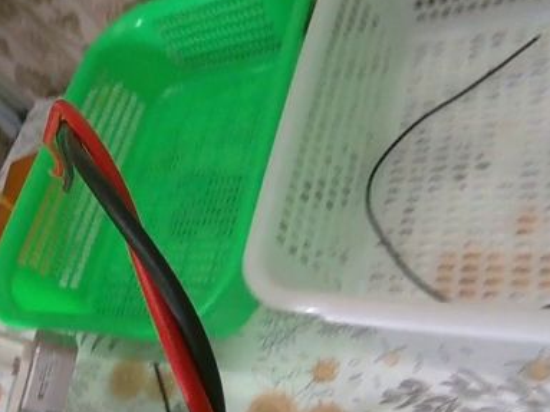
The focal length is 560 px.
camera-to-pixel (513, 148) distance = 43.8 centimeters
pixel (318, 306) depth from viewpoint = 31.6 centimeters
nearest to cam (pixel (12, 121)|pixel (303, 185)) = pixel (303, 185)
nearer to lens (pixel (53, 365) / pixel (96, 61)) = pixel (53, 365)
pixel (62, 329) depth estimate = 40.7 centimeters
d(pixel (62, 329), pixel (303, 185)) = 21.1 centimeters
